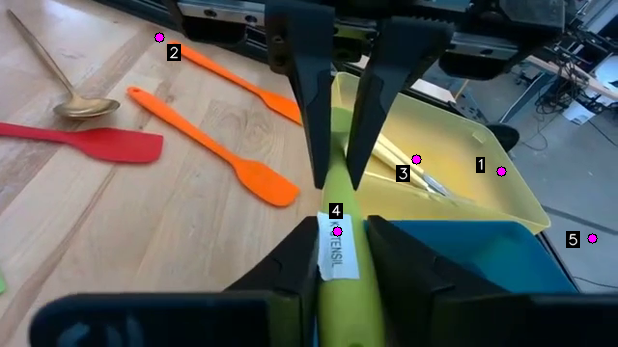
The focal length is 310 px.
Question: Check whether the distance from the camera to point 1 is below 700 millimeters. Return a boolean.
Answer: true

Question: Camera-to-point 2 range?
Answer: 413 millimeters

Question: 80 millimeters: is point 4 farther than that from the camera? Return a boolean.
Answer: true

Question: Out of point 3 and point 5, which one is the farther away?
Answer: point 5

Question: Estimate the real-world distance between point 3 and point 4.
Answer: 387 millimeters

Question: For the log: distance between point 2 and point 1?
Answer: 492 millimeters

